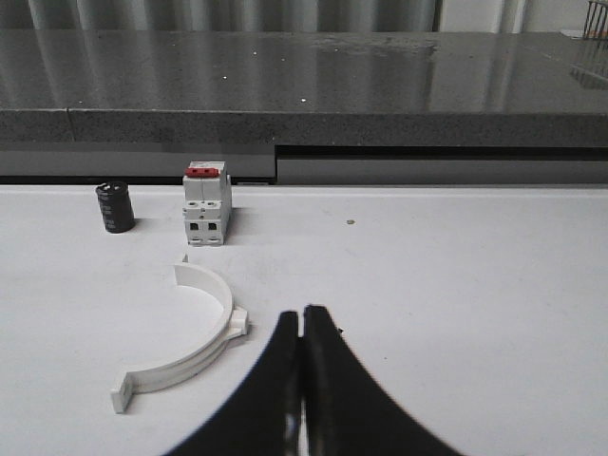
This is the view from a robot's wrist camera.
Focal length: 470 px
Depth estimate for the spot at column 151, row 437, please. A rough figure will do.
approximately 28 cm

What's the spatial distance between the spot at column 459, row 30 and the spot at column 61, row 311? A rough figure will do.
approximately 98 cm

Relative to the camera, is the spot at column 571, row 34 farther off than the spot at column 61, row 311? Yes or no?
yes

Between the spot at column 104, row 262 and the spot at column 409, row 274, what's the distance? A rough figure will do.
approximately 28 cm

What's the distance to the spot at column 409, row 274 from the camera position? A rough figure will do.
approximately 43 cm

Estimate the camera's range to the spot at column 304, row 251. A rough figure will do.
approximately 46 cm

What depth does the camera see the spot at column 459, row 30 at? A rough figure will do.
approximately 103 cm

